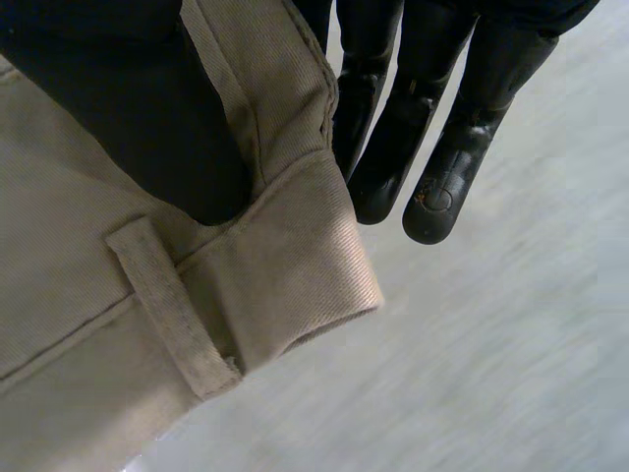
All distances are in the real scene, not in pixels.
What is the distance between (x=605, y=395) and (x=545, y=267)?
18.3 cm

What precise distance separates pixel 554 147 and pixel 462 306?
0.270 metres

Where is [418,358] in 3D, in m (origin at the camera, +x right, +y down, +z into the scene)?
(0.146, 0.171, 0.526)

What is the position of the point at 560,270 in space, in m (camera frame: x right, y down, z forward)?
(0.349, 0.053, 0.537)

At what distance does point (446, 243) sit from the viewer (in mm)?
546

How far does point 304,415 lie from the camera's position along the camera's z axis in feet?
1.705

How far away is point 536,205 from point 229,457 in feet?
1.808

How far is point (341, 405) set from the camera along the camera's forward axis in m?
0.520

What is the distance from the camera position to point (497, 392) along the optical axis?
20.40 inches

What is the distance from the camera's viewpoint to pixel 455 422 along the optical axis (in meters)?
0.514

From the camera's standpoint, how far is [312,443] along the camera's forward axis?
515 millimetres

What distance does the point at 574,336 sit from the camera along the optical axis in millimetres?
525

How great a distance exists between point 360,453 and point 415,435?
78 millimetres

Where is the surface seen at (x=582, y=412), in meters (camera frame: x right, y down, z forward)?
(0.362, 0.240, 0.512)

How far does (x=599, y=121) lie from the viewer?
0.564 m

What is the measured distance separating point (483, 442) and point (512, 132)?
436 millimetres

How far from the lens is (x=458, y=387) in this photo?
520 millimetres

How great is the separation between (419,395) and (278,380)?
191 mm
